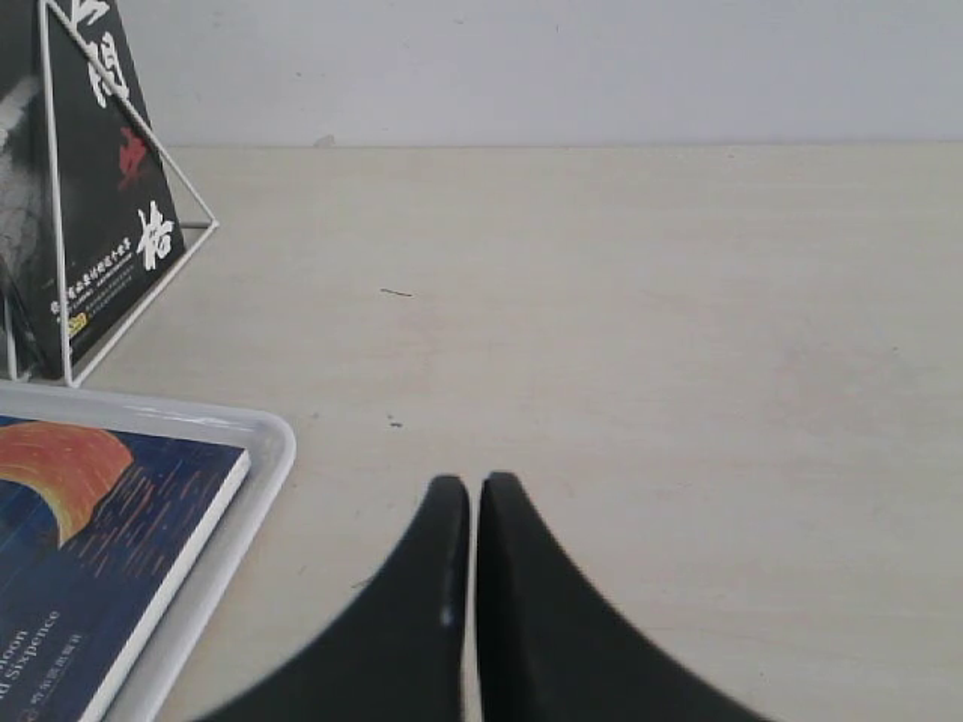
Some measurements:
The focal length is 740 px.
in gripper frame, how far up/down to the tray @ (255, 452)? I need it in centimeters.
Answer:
You'd move 10.2 centimeters down.
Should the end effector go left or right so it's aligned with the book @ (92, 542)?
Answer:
My answer: left.
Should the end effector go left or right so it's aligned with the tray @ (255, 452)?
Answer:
My answer: left.
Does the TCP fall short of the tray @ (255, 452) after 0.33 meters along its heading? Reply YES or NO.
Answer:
NO
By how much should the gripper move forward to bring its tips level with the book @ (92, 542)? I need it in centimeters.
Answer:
Around 14.4 centimeters to go.
